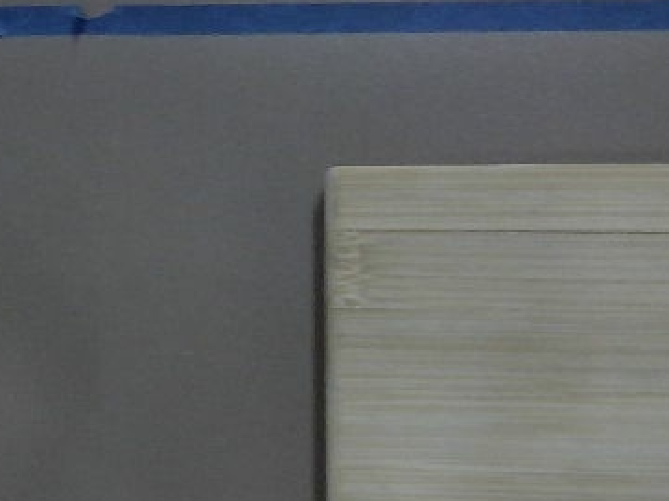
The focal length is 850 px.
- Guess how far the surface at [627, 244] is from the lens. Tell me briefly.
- The depth is 10.0 in.
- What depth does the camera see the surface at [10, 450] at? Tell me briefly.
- Maybe 10.2 in.
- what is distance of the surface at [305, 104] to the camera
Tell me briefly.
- 10.6 in or so.
